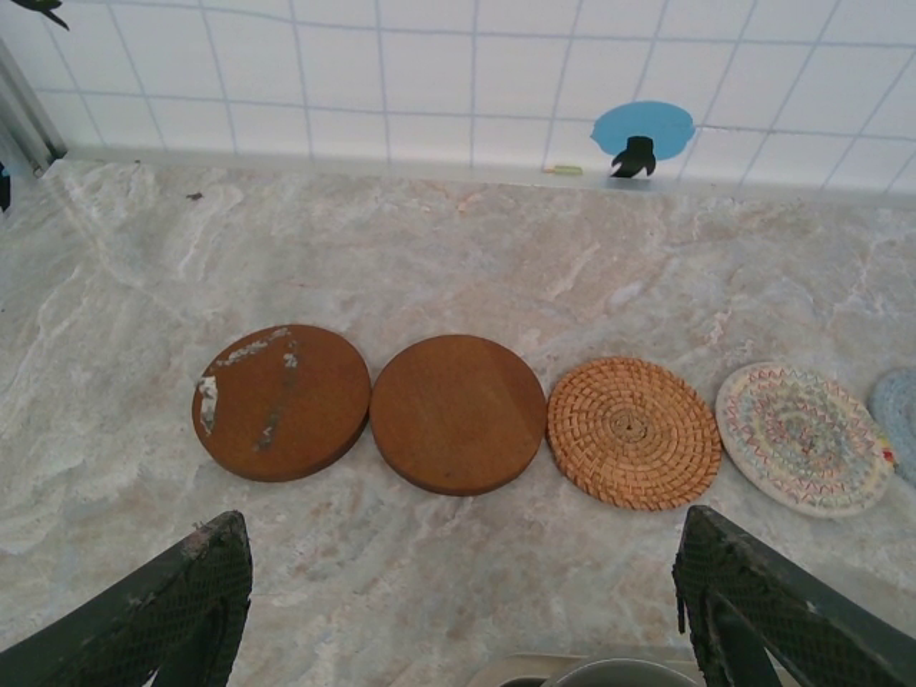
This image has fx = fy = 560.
Measuring horizontal pixel position from the image's left edge, is the plain brown disc located at 460,407 farther from that edge than the woven rattan disc located at 631,432?
A) no B) yes
Answer: A) no
If you cut the picture in two and binned the half with the woven rattan disc located at 631,432, which half, right or left, did you bin?
A) right B) left
Answer: A) right
To decrease the gap between the scuffed brown disc located at 281,400 and the plain brown disc located at 460,407 by moving only the scuffed brown disc located at 281,400, do I sweep it right or left in the image?
A) right B) left
Answer: A) right
If the image gets a direction arrow showing which way the gripper must move to reach the scuffed brown disc located at 281,400, does it point left or right?
A) right B) left
Answer: B) left
